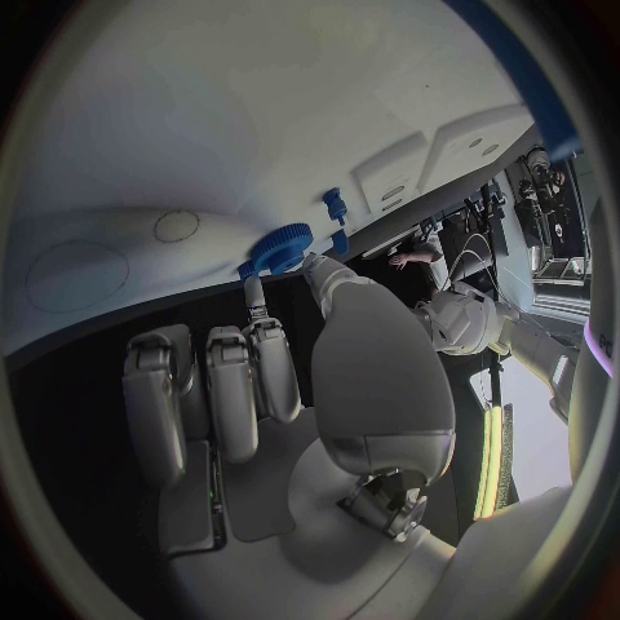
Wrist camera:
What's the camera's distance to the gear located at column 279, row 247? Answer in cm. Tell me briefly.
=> It's 13.8 centimetres away.
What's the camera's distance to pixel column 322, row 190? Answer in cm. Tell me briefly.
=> It's 10.8 centimetres away.
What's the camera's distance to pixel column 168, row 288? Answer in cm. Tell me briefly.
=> It's 11.8 centimetres away.
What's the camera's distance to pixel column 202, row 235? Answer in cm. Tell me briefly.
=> It's 8.7 centimetres away.
